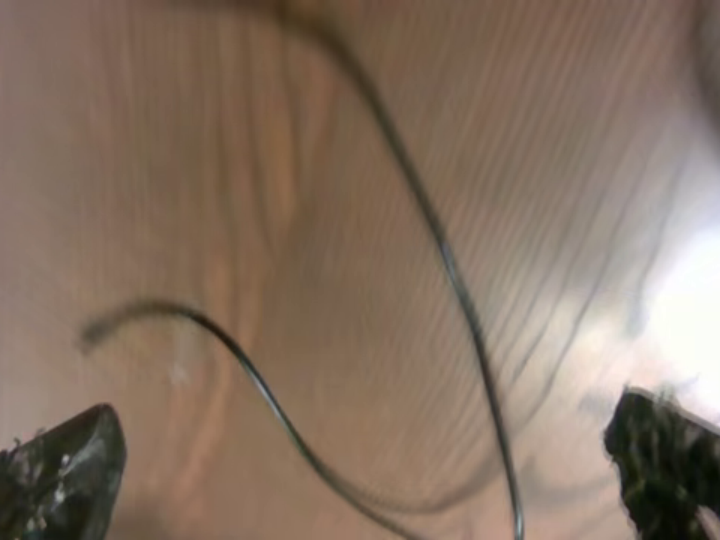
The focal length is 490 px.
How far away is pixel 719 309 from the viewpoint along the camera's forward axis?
0.218m

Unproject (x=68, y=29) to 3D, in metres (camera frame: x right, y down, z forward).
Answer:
(-0.157, -0.129, 0.257)

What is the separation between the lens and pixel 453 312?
0.259 meters

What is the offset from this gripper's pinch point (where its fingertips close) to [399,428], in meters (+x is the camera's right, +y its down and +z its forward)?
(0.026, 0.064, 0.210)

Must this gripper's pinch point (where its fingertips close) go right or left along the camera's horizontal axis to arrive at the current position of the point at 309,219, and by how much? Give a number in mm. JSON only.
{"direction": "left", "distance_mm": 26}

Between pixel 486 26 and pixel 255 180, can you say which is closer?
pixel 486 26

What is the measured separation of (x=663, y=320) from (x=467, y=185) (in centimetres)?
11.1

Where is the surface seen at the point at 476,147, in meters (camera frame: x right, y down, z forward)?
(0.052, -0.055, 0.220)

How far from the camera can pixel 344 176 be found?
245 millimetres

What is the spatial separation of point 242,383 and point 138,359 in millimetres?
86

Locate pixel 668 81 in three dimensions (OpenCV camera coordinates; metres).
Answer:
(0.120, -0.073, 0.188)

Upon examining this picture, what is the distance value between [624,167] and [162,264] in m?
0.261

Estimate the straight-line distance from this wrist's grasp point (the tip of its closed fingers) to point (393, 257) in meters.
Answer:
0.167

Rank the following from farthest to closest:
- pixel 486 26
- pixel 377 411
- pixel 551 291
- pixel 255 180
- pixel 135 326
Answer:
pixel 135 326
pixel 377 411
pixel 255 180
pixel 551 291
pixel 486 26

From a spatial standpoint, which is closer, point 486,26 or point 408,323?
point 486,26

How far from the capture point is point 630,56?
0.618ft

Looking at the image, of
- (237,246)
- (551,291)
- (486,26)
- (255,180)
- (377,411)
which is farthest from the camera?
(377,411)

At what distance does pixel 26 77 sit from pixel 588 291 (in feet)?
1.085

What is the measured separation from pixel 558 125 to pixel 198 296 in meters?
0.227

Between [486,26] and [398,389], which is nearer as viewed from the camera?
[486,26]

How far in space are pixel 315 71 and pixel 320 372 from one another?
17.6 cm

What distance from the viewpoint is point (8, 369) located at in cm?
41.2

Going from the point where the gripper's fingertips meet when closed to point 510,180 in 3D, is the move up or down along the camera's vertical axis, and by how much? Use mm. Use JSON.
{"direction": "up", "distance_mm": 75}

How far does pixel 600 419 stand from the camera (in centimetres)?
26.0

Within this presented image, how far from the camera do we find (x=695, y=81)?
18.6 centimetres

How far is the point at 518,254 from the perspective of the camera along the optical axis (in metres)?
0.235

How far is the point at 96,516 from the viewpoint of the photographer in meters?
0.089
